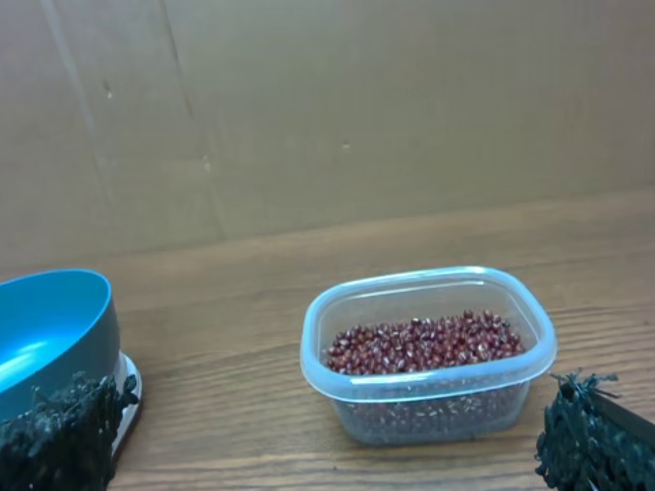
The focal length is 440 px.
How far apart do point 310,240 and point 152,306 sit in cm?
21.4

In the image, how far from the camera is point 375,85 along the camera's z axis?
55.1 cm

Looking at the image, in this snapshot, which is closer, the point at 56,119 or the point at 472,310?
the point at 472,310

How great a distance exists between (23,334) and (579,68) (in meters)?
0.659

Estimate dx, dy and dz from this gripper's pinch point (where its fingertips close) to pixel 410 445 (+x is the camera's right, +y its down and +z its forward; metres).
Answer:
(0.053, 0.098, 0.197)

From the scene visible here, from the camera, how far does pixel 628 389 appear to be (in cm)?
30.2

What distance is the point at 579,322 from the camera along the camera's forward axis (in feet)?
1.221

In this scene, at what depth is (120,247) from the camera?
25.92 inches

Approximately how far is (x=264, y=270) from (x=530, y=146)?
385mm

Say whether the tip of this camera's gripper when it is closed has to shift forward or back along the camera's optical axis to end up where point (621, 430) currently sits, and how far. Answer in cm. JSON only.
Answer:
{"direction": "back", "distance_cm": 2.3}

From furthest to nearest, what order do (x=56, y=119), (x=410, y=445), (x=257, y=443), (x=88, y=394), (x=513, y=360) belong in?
(x=56, y=119), (x=257, y=443), (x=410, y=445), (x=513, y=360), (x=88, y=394)

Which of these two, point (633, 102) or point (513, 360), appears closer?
point (513, 360)

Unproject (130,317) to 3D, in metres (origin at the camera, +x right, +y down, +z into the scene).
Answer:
(-0.220, 0.080, 0.499)

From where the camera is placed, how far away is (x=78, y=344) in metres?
0.288

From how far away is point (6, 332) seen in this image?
14.66 inches

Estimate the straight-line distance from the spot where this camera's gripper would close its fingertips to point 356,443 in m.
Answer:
0.229

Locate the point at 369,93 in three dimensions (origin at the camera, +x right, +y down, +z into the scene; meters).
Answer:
(0.053, -0.192, 0.556)

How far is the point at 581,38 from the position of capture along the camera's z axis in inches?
20.46

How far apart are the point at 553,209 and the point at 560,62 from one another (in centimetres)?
18.3

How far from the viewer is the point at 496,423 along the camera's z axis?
10.95 inches

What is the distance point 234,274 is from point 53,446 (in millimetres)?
483

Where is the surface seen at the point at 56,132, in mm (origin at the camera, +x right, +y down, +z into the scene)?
(-357, -148, 586)

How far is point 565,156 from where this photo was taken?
0.585m

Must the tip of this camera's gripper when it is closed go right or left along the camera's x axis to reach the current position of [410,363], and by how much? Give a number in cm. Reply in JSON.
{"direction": "right", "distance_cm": 5.3}

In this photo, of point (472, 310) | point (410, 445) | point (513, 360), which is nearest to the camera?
point (513, 360)

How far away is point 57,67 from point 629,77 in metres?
0.711
